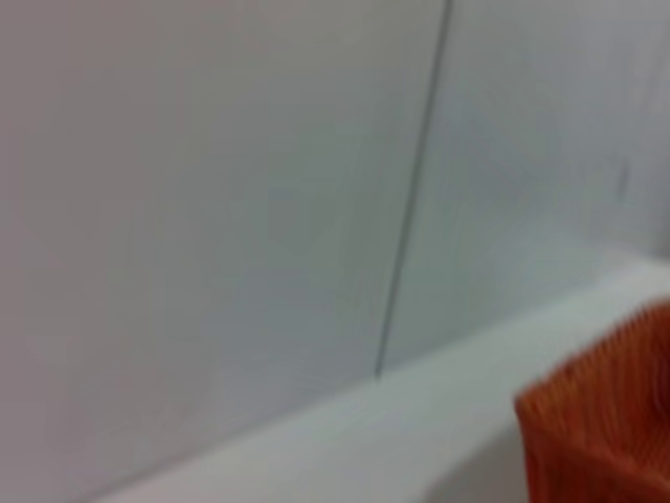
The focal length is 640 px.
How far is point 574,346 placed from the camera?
72.3 cm

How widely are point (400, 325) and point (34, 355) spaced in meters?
0.325

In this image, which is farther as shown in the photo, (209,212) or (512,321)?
(512,321)

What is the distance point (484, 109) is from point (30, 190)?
1.234 feet

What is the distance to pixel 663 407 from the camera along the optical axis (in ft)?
1.853

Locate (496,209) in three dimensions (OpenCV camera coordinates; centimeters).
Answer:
(16.2, -4.4, 61.5)

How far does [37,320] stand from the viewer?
32.4 cm

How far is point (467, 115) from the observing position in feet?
1.744

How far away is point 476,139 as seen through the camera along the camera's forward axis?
21.73 inches

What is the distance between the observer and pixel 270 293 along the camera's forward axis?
0.443m

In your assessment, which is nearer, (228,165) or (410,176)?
(228,165)

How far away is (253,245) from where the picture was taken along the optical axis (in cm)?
41.6

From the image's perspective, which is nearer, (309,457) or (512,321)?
(309,457)

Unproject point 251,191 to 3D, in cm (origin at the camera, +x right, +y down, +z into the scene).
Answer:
(-4.8, -4.0, 40.0)

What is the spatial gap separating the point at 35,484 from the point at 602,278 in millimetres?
750

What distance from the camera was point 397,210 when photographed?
1.673 feet

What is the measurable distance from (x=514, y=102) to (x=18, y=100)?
42.4 cm

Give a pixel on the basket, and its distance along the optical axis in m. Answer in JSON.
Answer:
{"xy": [602, 420], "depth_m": 0.484}
